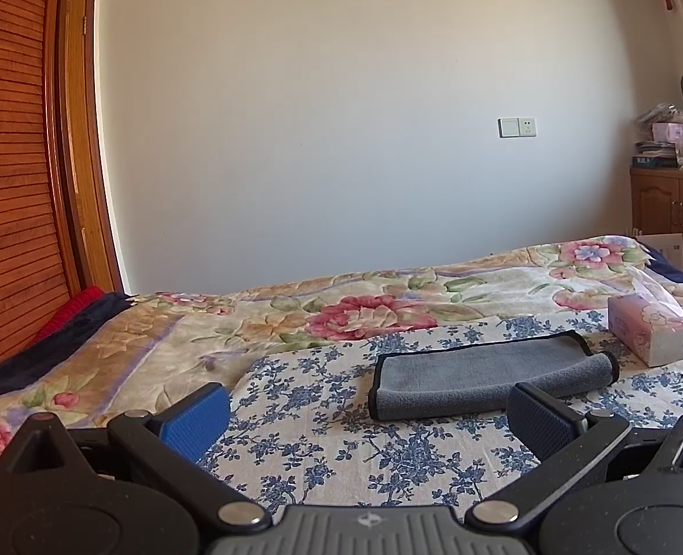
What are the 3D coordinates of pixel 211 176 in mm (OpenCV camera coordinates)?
(-581, -449, 1828)

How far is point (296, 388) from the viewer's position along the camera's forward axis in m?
0.575

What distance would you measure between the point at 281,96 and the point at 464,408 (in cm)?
162.7

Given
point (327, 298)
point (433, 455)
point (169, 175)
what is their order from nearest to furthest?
point (433, 455) < point (327, 298) < point (169, 175)

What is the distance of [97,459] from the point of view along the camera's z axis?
8.3cm

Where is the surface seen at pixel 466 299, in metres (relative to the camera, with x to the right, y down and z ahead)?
(0.272, 0.048, 0.911)

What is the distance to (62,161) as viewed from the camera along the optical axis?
87.3 cm

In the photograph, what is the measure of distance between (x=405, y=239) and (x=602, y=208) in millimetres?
957

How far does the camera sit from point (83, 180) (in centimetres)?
165.9

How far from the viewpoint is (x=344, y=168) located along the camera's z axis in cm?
178.6

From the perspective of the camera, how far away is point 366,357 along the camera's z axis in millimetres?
648

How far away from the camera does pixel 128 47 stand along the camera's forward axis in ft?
5.530

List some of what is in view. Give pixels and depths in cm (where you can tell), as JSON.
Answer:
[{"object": "blue-and-white flowered cloth", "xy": [342, 441], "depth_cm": 43.1}, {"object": "bed", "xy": [309, 301], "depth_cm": 102.1}, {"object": "grey towel", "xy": [476, 377]}]

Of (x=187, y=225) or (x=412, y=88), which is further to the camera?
(x=187, y=225)

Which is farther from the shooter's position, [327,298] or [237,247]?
[237,247]

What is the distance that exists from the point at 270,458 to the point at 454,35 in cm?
180.2

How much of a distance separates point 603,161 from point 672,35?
0.880 meters

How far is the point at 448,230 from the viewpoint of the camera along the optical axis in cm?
181.8
